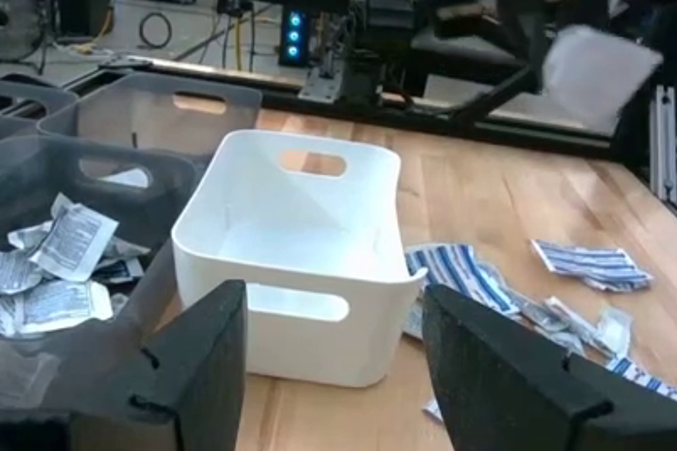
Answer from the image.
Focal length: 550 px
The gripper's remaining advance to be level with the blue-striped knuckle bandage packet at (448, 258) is twenty-nine centimetres.
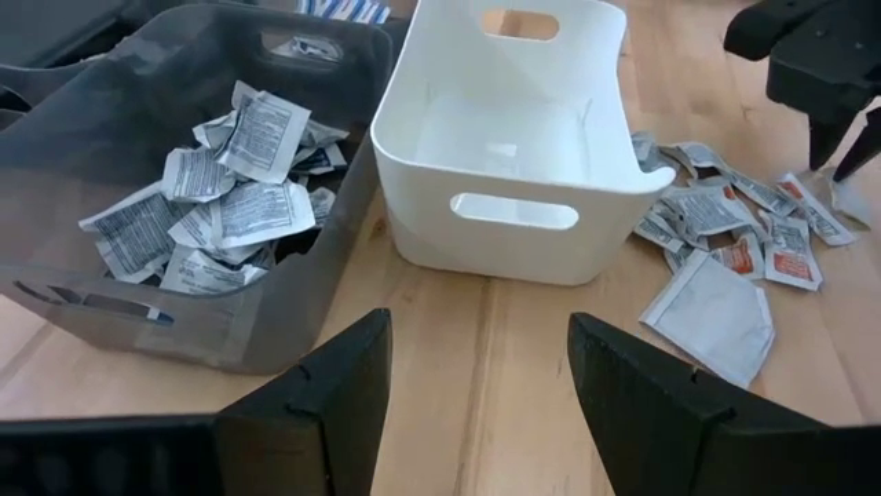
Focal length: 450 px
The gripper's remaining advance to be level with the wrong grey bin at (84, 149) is fourteen centimetres.
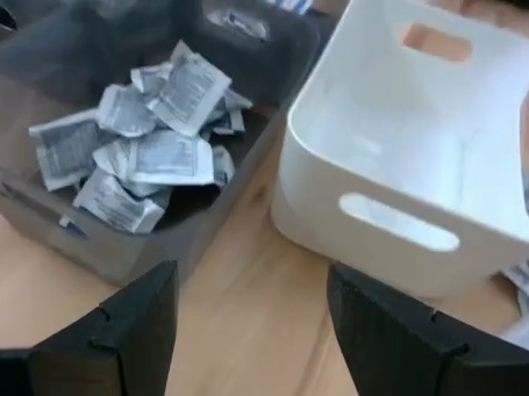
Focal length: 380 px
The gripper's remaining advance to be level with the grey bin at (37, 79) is fifteen centimetres.
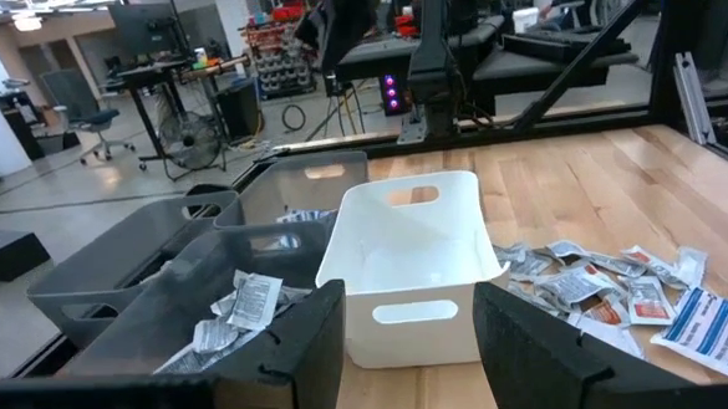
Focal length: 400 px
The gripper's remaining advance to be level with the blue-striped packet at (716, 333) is fifteen centimetres.
